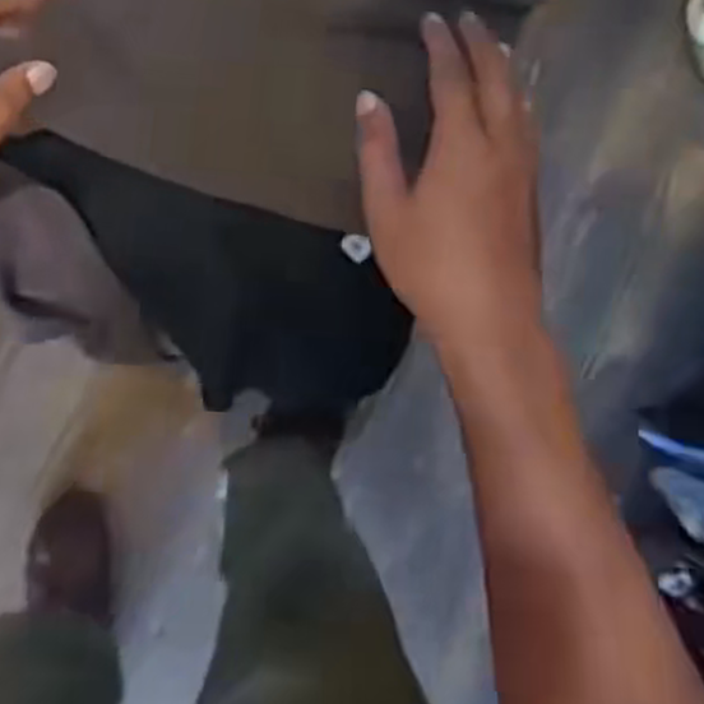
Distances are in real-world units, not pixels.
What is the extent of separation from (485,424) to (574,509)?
49 millimetres

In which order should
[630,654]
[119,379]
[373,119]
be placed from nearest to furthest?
[630,654]
[373,119]
[119,379]

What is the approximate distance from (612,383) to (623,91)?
1.327 feet

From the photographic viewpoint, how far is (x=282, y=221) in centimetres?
78.8

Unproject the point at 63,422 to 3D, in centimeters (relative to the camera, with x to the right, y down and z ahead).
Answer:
(-37.5, 8.8, 135.1)

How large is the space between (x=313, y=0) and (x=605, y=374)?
2.794 ft

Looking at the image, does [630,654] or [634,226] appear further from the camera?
[634,226]

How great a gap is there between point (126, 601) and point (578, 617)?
40.54 inches

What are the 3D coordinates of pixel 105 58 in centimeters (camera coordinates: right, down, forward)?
(-18.2, -21.7, 73.1)

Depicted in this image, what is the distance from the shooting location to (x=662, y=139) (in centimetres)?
139.3

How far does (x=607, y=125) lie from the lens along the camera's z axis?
139.1 centimetres

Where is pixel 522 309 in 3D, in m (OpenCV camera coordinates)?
(0.075, -0.020, 0.454)

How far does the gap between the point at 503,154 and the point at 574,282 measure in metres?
1.014

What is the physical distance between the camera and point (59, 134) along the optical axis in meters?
0.735

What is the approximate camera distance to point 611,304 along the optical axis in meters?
1.432

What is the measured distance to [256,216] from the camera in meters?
0.795

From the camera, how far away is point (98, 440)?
4.432 feet

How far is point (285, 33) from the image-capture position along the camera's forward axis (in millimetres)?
747

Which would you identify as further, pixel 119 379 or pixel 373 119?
pixel 119 379

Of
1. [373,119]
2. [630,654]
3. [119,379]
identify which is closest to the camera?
[630,654]

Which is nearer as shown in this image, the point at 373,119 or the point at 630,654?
the point at 630,654

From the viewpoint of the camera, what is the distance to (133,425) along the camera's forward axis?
52.36 inches

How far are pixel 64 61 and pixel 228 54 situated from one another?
121 millimetres
